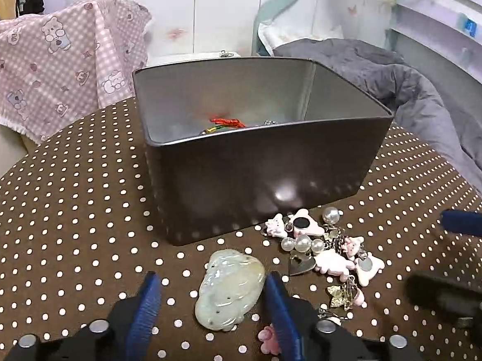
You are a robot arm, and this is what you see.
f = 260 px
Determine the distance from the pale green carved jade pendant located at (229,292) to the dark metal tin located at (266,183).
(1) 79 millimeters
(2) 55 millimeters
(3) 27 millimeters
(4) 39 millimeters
(2) 55 millimeters
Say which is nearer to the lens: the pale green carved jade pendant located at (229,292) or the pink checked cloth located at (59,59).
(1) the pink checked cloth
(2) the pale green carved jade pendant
(2) the pale green carved jade pendant
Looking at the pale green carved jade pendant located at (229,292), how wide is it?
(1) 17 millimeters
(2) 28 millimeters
(2) 28 millimeters
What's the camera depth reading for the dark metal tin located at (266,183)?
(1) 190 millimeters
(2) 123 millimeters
(2) 123 millimeters
